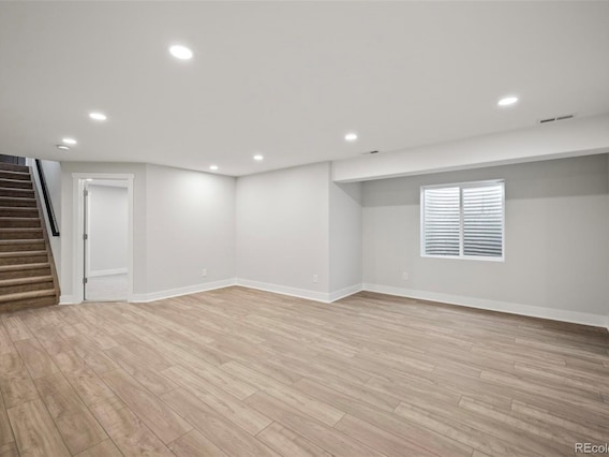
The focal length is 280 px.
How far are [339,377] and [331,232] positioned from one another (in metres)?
2.81

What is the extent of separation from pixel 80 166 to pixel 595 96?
22.7 feet

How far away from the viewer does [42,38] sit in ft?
5.51

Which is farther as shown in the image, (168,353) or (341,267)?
(341,267)

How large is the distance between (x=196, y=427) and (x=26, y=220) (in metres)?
6.23

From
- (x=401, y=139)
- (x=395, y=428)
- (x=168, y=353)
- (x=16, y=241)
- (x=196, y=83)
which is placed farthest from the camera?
(x=16, y=241)

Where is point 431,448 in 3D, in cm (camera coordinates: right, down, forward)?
(76, 131, 170)

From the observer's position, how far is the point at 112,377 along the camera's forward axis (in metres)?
2.49

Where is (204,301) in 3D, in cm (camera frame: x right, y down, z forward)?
(-177, 129, 499)

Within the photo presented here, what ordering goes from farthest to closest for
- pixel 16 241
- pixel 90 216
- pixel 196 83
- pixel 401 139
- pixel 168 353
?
pixel 90 216, pixel 16 241, pixel 401 139, pixel 168 353, pixel 196 83

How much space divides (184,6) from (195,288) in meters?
5.11

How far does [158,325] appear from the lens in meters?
3.80

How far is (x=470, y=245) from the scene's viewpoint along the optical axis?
15.7ft

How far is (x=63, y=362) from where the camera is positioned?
2.76 m

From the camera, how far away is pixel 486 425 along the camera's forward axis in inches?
75.2

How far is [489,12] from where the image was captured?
153cm

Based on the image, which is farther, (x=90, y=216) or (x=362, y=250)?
(x=90, y=216)

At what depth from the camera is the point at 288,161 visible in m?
5.04

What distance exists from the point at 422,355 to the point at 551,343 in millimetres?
1575

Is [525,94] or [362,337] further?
[362,337]

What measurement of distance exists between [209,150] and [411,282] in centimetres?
416

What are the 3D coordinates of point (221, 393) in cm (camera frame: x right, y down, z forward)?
(-66, 131, 226)

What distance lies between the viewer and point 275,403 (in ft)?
6.98
